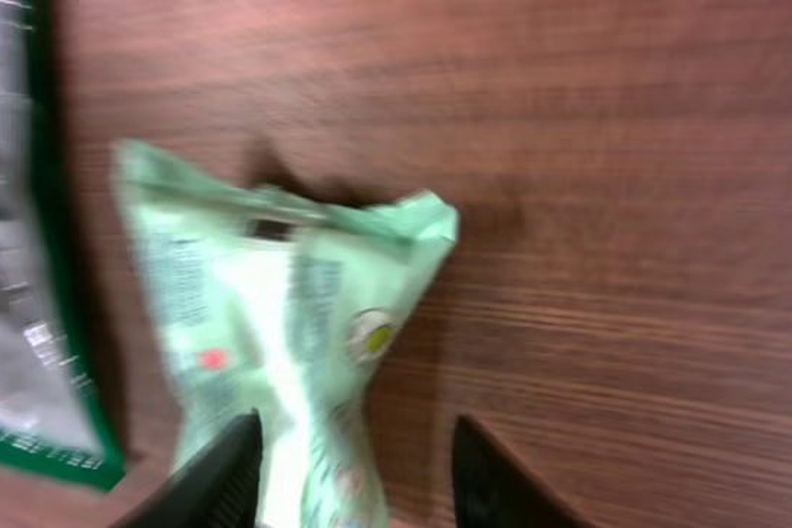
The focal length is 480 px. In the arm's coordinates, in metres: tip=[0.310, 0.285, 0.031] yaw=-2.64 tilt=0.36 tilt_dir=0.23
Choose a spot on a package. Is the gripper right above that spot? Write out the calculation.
Package: at (288, 277)
Going straight down, the gripper lands at: (409, 338)
Error right in the image ≈ -0.019 m
Error up in the image ≈ 0.028 m
Image right, in the arm's axes = (cos(yaw), sin(yaw)) = (cos(-2.64), sin(-2.64)) = (-0.877, -0.481)
Image up, in the arm's axes = (-sin(yaw), cos(yaw)) = (0.481, -0.877)
Move = error right * image right + error up * image up = -0.019 * (-0.877, -0.481) + 0.028 * (0.481, -0.877) = (0.030, -0.015) m
New position = tip + move = (0.310, 0.285) + (0.030, -0.015) = (0.340, 0.270) m
Length of the move = sqrt(0.030^2 + (-0.015)^2) = 0.034 m
Lined up (within 0.02 m)? 0.034 >= 0.02, so no
